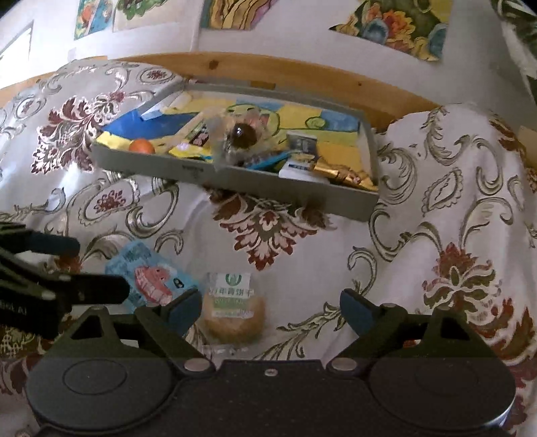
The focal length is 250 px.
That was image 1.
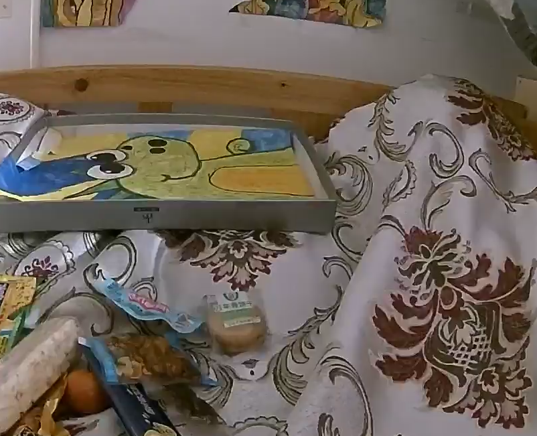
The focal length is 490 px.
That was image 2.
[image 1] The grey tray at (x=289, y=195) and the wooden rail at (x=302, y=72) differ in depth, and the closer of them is the grey tray.
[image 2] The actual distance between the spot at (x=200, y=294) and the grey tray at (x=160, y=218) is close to 0.087 m.
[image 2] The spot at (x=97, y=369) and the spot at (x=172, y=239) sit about 0.187 m from each other.
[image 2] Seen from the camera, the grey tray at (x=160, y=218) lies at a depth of 0.470 m.
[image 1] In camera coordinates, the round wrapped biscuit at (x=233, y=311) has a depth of 0.177 m.
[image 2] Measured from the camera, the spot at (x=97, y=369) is 0.317 m away.
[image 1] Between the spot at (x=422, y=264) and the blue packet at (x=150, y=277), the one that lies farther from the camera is the blue packet at (x=150, y=277).
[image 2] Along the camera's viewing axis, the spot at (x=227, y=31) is 0.740 m out.
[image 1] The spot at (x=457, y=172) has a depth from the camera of 0.191 m.
